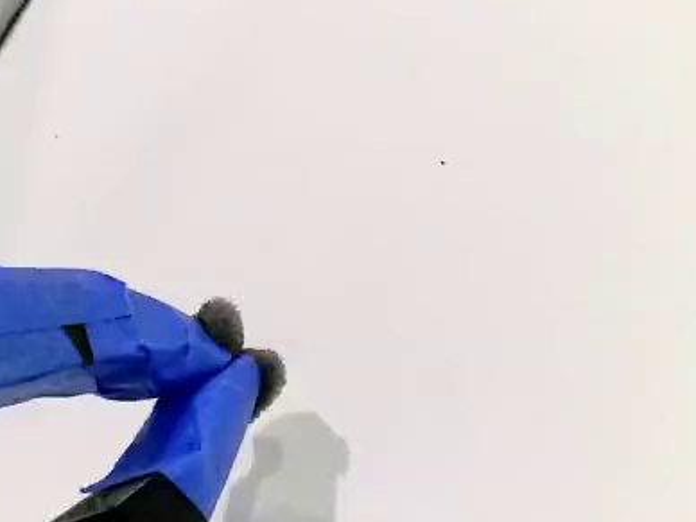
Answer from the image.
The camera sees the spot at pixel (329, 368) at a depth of 168 millimetres.
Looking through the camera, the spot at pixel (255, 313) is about 186 millimetres away.
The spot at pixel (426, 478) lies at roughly 147 millimetres from the camera.
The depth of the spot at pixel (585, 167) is 154 millimetres.
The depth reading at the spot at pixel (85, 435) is 202 millimetres.
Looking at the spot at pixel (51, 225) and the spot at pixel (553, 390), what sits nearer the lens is the spot at pixel (553, 390).
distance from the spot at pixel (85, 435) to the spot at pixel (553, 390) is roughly 121 millimetres
